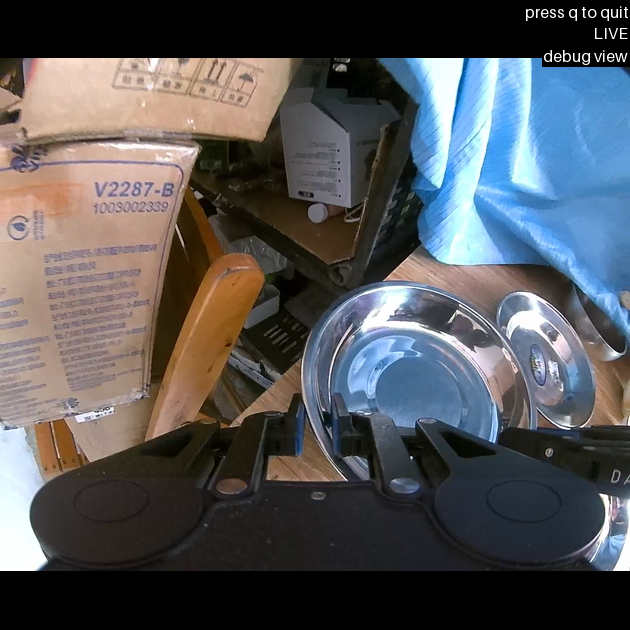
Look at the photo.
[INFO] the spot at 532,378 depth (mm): 229
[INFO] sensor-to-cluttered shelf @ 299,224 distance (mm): 347
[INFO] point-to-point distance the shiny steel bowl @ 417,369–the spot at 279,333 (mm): 534
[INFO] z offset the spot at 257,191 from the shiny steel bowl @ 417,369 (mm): 187
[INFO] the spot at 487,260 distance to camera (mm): 312
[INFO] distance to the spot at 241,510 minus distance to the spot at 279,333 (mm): -649
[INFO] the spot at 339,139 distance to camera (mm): 278
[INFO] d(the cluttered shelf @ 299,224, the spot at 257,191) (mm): 95
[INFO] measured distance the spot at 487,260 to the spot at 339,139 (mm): 226
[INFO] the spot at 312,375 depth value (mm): 159
